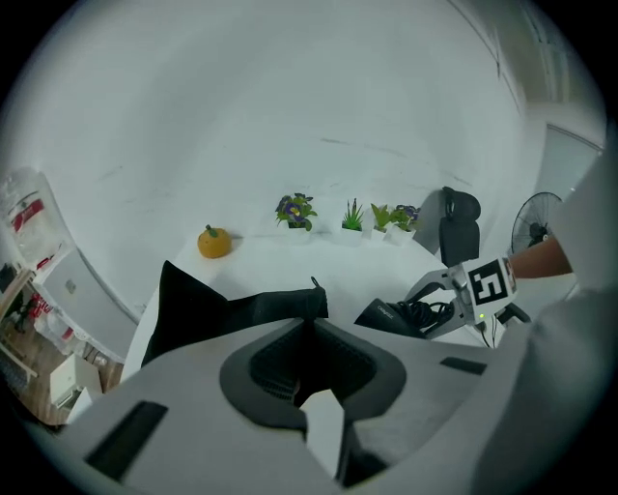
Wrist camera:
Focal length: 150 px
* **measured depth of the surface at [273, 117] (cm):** 31
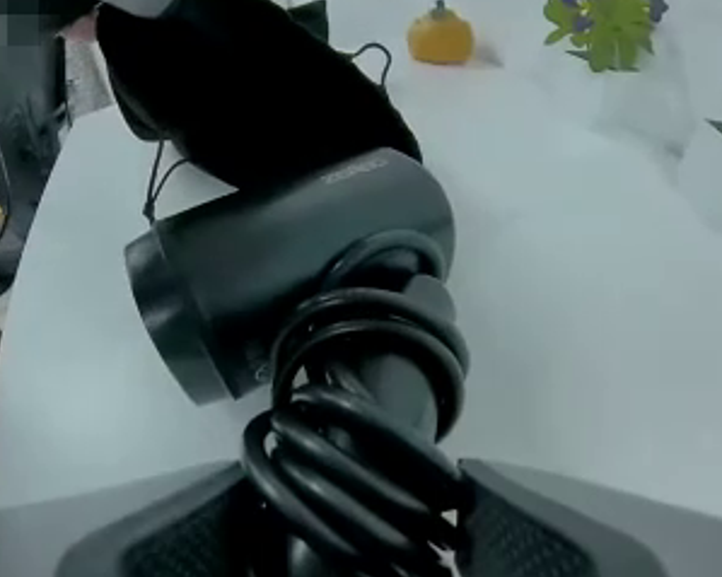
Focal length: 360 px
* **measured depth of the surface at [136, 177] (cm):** 29
